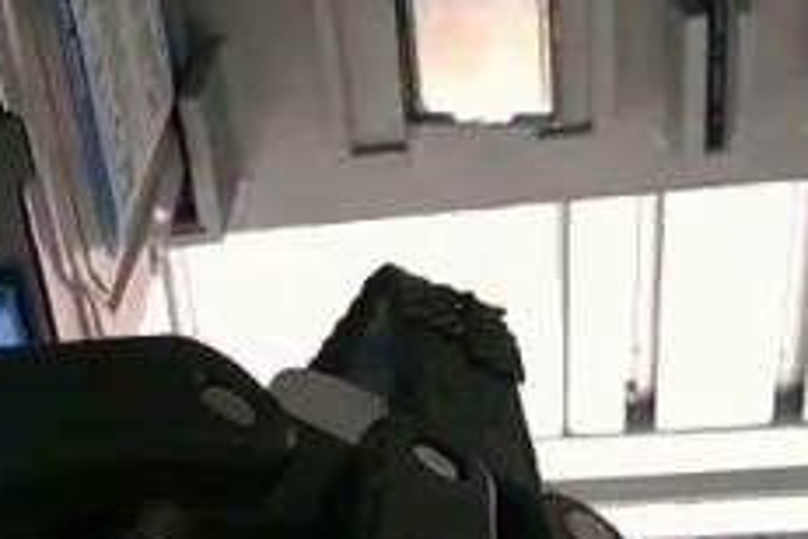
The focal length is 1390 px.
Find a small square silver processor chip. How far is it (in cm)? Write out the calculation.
Location: (484, 61)
Edges: (411, 51), (551, 46)
Size in the image = sqrt((551 - 411)^2 + (51 - 46)^2) = 140 px
Actual size: about 3.1 cm
Distance = focal length * actual size / size in the image = 1390 * 3.1 / 140 = 30.8 cm
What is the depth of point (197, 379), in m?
0.113
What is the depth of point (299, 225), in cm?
34.4
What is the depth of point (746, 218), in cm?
34.8
